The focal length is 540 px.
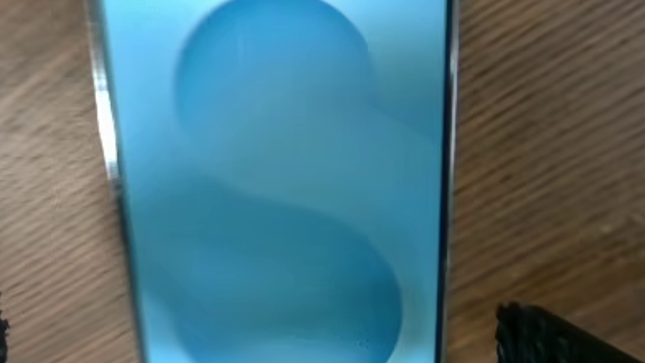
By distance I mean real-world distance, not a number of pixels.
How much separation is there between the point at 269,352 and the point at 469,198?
0.056 metres

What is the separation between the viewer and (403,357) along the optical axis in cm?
12.6

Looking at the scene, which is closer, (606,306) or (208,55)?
(208,55)

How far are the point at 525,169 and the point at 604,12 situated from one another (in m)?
0.035

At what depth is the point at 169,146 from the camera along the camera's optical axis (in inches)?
4.20

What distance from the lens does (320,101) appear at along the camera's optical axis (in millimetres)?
105

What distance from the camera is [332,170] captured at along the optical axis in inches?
4.32

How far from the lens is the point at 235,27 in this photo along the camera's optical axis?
9.9 cm

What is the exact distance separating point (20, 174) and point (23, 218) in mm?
11

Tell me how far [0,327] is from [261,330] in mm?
53

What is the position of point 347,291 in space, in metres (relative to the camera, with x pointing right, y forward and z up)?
(0.005, 0.119, -0.024)

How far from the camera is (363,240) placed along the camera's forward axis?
4.54 inches

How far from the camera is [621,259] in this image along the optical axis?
13.0cm

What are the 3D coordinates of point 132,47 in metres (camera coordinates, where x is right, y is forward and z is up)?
(-0.037, 0.100, 0.026)

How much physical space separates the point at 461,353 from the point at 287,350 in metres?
0.043

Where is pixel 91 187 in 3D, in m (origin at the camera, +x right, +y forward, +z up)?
(-0.053, 0.117, -0.001)

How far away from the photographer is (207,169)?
109 mm

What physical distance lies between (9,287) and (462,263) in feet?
0.356

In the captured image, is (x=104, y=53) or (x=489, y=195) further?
(x=489, y=195)

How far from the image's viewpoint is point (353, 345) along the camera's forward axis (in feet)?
0.407

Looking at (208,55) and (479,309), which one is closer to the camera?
(208,55)
